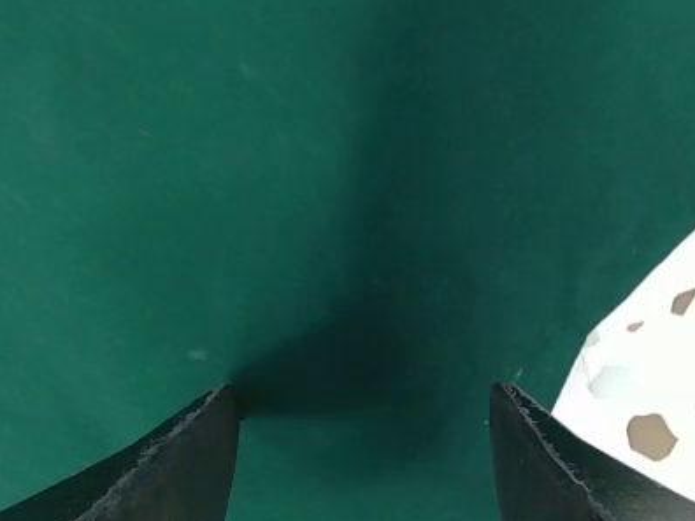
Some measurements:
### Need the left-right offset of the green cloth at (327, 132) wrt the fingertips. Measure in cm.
0.6 to the left

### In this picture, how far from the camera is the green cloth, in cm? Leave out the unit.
13.5

